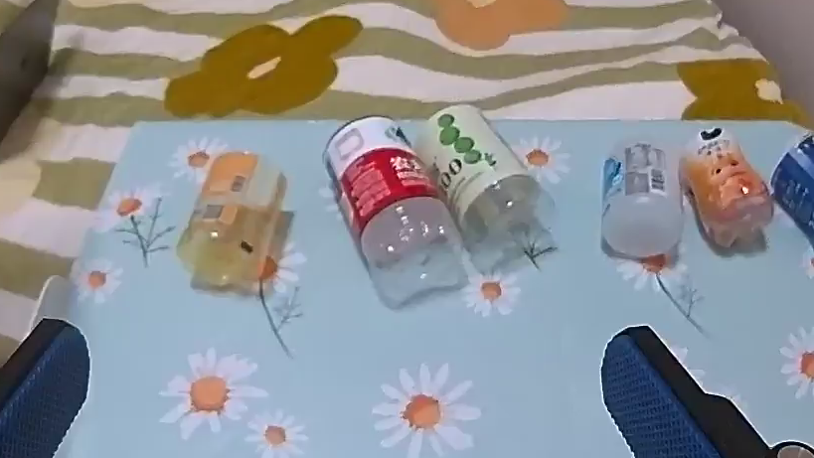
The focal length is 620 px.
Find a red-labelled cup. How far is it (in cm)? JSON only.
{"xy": [389, 206], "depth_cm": 39.7}
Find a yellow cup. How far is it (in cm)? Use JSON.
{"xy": [235, 230], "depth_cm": 39.2}
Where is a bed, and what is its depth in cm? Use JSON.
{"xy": [354, 12], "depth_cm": 97.0}
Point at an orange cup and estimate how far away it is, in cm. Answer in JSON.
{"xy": [727, 186], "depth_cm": 39.7}
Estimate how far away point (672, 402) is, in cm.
8.0
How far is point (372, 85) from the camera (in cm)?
83.9
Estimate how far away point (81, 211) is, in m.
0.740
